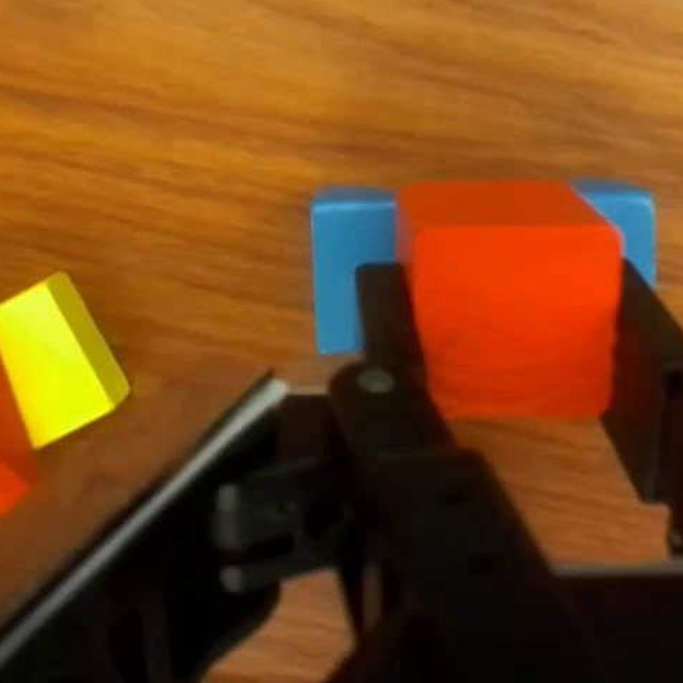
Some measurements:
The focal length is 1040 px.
Operator: Measuring how far the cube at [506, 243] is from the blue block at [354, 208], with the tape's end hooked on the blue block at [354, 208], which way does the tape run across the photo: right or left?
A) right
B) left
Robot: A
Operator: To slide the cube at [506, 243] away from the centre of the photo, which side of it should I push, right or left?
A) right
B) left
Robot: B
